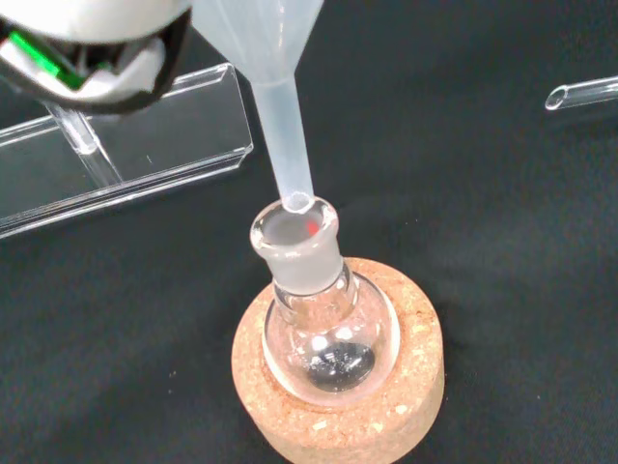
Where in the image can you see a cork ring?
(386, 411)

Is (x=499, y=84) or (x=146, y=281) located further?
(x=499, y=84)

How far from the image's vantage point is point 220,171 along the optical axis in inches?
13.28

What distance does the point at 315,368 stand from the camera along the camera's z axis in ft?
0.656

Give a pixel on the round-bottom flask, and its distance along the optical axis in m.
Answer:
[323,320], 0.190 m

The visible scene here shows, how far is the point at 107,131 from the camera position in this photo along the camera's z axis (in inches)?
14.93

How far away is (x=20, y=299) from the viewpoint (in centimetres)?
30.2

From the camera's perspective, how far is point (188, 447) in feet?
0.763

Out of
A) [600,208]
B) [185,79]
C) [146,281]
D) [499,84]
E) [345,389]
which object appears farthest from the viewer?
[185,79]

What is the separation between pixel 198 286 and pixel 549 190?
17.4cm

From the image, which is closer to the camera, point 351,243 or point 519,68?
point 351,243

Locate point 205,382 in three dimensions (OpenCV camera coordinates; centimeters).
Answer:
(-4.5, 6.3, 25.0)

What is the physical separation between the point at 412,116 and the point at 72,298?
206 millimetres

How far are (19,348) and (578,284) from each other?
25.3 cm

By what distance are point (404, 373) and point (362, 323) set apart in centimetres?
2.3

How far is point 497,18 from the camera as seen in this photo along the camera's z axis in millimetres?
383

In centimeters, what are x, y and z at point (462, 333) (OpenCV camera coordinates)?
(6.1, 4.1, 24.2)

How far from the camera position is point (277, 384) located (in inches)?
8.18

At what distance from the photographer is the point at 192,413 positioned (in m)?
0.242
